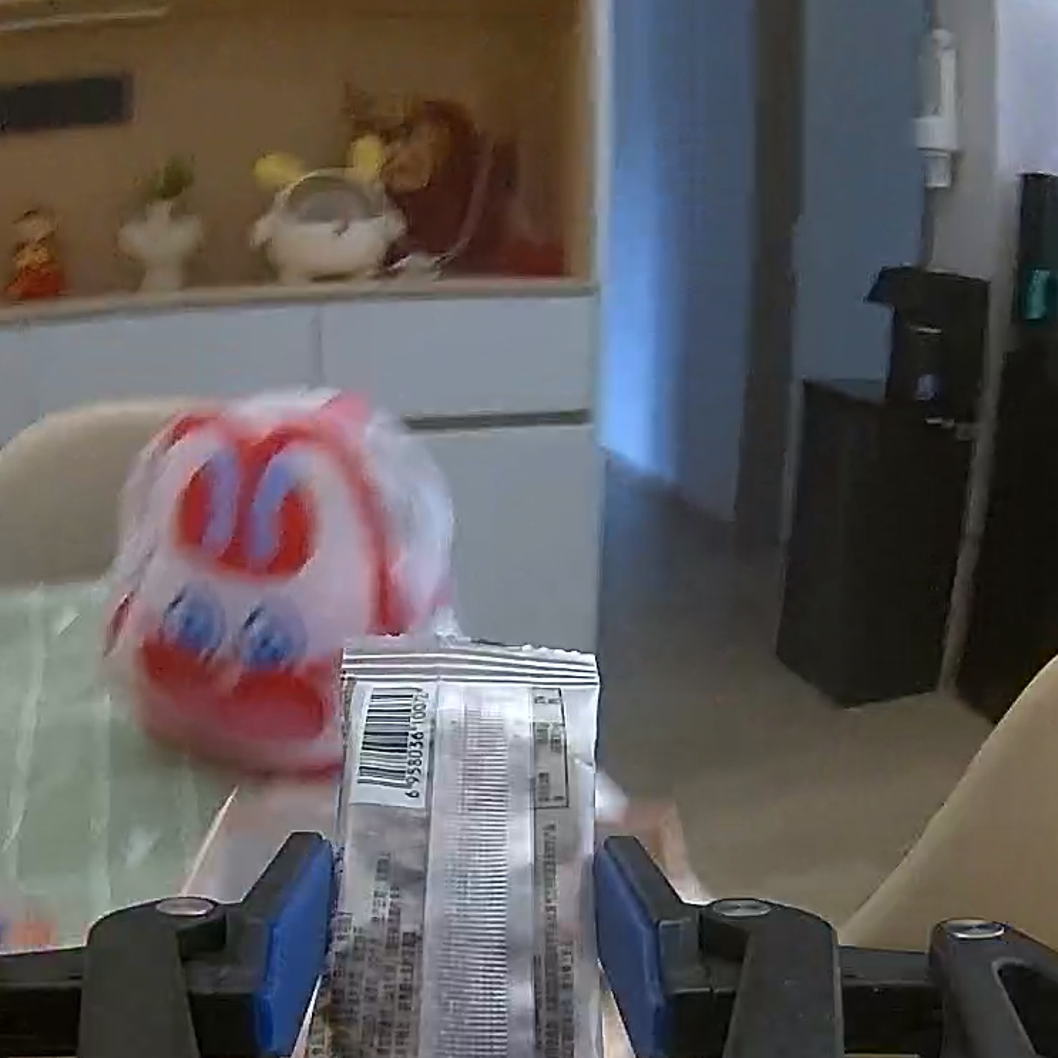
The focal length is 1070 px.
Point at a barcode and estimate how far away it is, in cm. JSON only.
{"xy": [393, 715], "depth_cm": 14.7}
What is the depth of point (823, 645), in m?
2.391
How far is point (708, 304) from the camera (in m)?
3.074
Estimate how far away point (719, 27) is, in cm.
277.9
